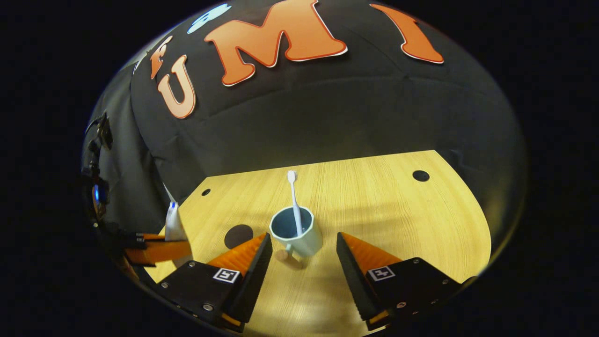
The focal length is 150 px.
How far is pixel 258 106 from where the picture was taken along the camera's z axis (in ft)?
1.301

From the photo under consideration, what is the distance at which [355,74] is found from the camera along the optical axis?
28.0 centimetres

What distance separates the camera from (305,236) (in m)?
0.212

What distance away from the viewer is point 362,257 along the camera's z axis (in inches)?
3.52

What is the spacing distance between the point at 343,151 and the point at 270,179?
0.965ft

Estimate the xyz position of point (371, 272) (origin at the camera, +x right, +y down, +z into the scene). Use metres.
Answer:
(0.043, 0.070, 0.064)

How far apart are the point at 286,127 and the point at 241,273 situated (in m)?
0.439

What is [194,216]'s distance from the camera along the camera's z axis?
48.0 centimetres

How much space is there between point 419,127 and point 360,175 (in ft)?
0.875

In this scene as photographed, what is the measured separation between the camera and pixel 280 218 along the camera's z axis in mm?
264

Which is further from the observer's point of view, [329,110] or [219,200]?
[219,200]

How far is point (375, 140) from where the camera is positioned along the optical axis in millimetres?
422

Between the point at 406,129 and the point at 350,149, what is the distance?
0.674 ft

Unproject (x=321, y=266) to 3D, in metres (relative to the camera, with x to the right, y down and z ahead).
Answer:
(0.040, 0.203, 0.232)

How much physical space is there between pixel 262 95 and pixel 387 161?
1.486 feet

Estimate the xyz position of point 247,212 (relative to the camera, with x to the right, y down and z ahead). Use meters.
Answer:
(-0.168, 0.143, 0.437)

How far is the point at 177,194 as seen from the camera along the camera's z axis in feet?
2.263

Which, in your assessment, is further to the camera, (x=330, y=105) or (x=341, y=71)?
(x=330, y=105)

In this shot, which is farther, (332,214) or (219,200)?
(219,200)

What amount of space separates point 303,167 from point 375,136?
11.14 inches

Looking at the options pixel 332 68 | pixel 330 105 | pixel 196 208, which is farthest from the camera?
pixel 196 208

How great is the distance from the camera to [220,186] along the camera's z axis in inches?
24.70

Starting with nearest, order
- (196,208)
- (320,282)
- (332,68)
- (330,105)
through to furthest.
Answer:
1. (320,282)
2. (332,68)
3. (330,105)
4. (196,208)
